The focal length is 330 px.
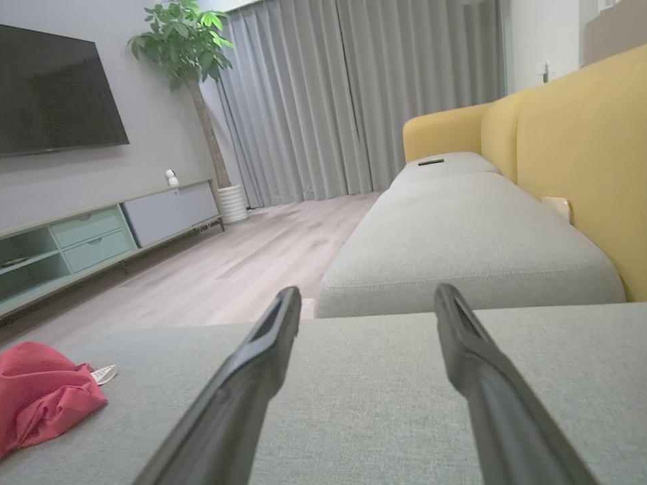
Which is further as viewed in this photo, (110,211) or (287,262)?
(110,211)

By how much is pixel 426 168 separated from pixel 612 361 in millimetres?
1740

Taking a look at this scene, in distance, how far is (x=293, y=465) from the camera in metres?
0.226

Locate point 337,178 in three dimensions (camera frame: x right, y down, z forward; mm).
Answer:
(169, -743, 3940)

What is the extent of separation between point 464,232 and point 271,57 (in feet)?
12.234

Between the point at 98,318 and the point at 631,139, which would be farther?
the point at 98,318

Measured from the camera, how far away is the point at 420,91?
11.119 ft

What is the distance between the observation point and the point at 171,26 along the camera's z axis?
3.075m

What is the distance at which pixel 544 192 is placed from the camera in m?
0.983

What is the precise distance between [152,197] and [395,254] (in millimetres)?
2349

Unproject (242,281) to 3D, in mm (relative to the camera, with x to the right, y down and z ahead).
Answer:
(-422, 212, 1810)

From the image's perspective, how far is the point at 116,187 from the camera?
2.731 metres

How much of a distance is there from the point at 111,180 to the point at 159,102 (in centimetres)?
95.4

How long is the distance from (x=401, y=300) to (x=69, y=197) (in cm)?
259.0

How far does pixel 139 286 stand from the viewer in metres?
2.124

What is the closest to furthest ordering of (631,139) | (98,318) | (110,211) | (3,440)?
(3,440) → (631,139) → (98,318) → (110,211)

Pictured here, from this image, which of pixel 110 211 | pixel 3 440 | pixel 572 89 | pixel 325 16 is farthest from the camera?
pixel 325 16

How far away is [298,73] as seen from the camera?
3.724 meters

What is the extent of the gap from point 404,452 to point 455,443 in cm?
3.5

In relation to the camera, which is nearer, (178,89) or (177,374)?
(177,374)

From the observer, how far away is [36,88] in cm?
220.6

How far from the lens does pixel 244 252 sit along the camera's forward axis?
2.404m

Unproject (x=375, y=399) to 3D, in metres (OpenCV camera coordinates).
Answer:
(0.044, 0.132, 0.267)
